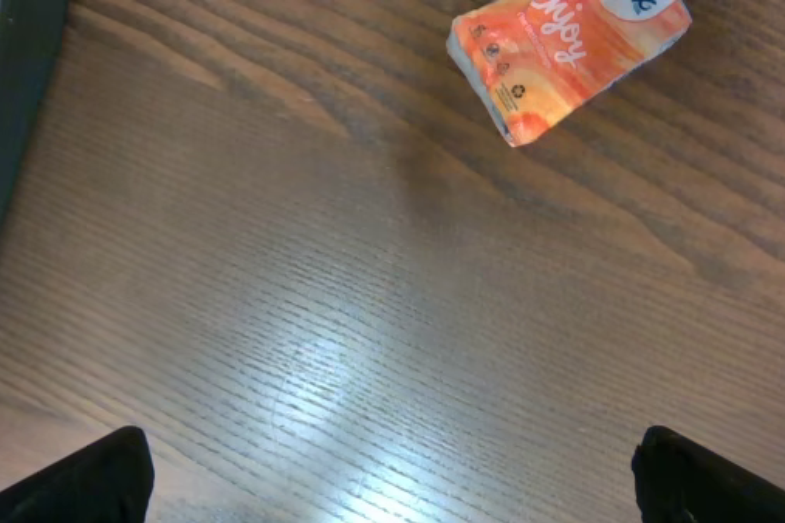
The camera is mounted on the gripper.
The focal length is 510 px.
the orange Kleenex tissue pack up/down from approach axis (gripper frame) - 0.066m up.
the orange Kleenex tissue pack distance from viewpoint - 0.178m.
the orange Kleenex tissue pack horizontal offset from tool tip - 0.055m to the right.
